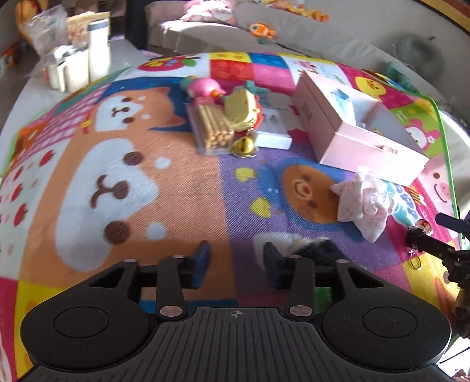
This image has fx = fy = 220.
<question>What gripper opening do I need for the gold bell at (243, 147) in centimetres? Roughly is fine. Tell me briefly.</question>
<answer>Roughly 3 cm.</answer>
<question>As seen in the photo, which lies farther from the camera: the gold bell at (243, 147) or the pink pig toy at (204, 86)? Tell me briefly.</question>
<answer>The pink pig toy, by depth.</answer>
